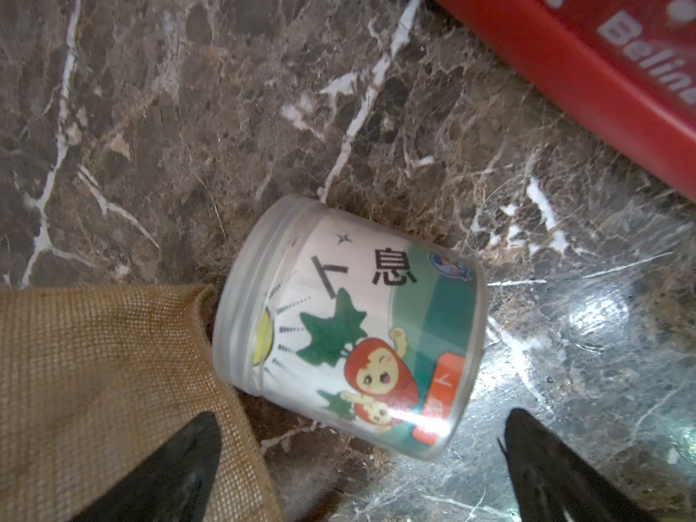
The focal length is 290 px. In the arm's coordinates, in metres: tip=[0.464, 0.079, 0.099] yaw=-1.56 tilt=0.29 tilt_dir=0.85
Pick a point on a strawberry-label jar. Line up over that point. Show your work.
Strawberry-label jar: at (352, 325)
Going straight down, the gripper lands at: (367, 414)
Gap right in the picture: about -0.007 m
Gap up in the picture: about 0.028 m
Picture right, in the arm's axes = (cos(yaw), sin(yaw)) = (cos(-1.56), sin(-1.56)) = (0.011, -1.000)
Picture up, in the arm's axes = (-sin(yaw), cos(yaw)) = (1.000, 0.011)
Move = gap right * picture right + gap up * picture up = -0.007 * (0.011, -1.000) + 0.028 * (1.000, 0.011) = (0.028, 0.007) m
Goal = tip + move = (0.464, 0.079) + (0.028, 0.007) = (0.492, 0.086) m
Distance to move = sqrt(0.028^2 + 0.007^2) = 0.029 m
Lined up already (within 0.02 m)? 0.029 >= 0.02, so no
